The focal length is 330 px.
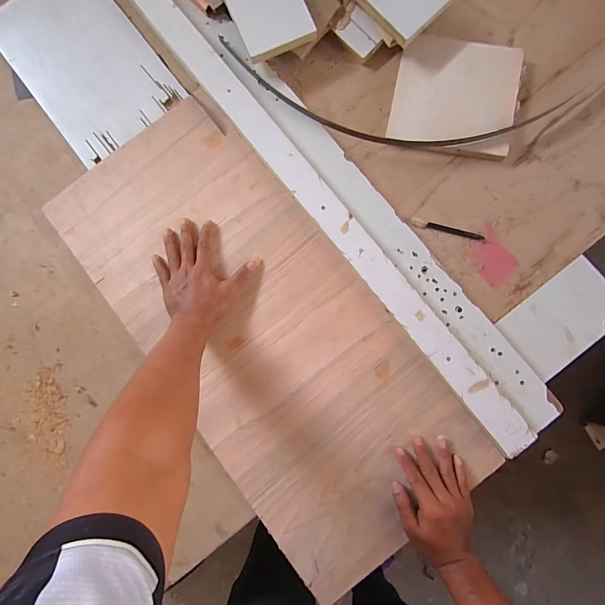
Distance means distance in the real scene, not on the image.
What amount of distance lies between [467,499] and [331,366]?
27.1 centimetres

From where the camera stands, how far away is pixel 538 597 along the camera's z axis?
3.843ft

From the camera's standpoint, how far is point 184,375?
0.378 meters

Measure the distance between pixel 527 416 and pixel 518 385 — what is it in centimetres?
4.7

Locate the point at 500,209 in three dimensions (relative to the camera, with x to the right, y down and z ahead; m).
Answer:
(0.333, -0.157, 0.554)

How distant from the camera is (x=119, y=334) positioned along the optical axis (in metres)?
0.556

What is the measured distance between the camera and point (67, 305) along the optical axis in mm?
575

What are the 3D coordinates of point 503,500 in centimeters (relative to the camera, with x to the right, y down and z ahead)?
(73.2, 72.1, 119.7)

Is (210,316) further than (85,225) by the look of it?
No

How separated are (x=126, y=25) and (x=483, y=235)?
749 mm

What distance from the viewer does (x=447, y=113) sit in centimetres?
54.6

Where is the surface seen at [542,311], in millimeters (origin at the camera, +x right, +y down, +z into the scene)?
(389, 15, 533)

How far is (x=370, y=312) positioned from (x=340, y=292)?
0.059 meters

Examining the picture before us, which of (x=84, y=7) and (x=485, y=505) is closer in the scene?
(x=84, y=7)

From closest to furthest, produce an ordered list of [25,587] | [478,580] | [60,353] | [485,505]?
[25,587]
[478,580]
[60,353]
[485,505]

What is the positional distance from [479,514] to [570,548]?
1.153ft

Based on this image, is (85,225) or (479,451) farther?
(85,225)

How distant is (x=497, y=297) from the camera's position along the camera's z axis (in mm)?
542

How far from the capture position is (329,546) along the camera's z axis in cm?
50.2

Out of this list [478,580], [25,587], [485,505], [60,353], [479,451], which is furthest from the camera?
[485,505]

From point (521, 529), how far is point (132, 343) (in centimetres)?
145.6

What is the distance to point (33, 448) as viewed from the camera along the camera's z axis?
1.800 ft

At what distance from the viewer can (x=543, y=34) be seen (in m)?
0.569
